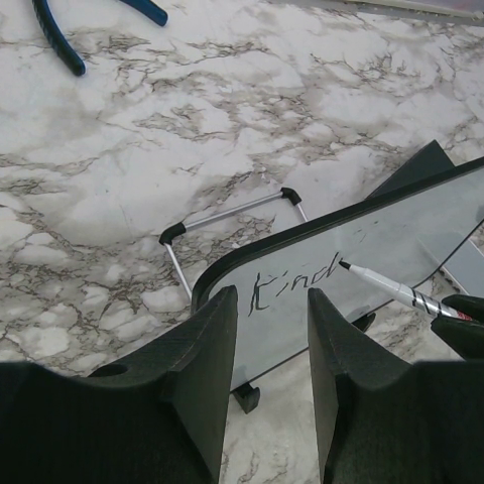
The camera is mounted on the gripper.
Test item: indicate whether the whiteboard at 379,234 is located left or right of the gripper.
right
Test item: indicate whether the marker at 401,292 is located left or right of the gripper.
right
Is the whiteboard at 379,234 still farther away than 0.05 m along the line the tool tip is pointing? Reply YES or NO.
YES
